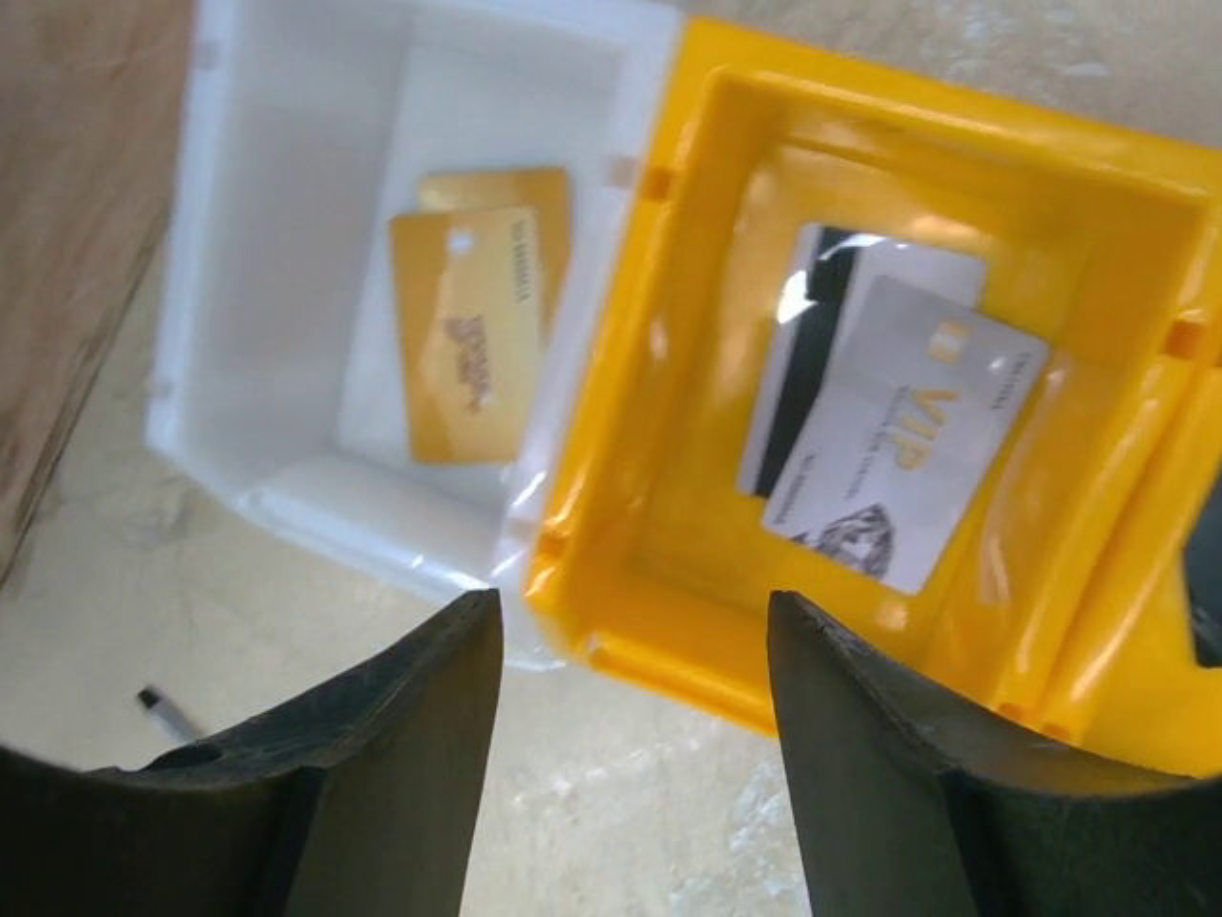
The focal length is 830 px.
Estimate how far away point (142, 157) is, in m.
0.294
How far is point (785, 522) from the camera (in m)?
0.266
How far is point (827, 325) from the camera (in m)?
0.251
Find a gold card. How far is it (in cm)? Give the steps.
Location: (466, 256)
Opposite edges: (463, 210), (480, 460)
Apparent size = √((480 − 463)² + (460 − 210)²) = 251 px
Real size ≈ 8.4 cm
Distance = focal length × real size ÷ apparent size = 830 × 8.4 ÷ 251 = 27.8 cm
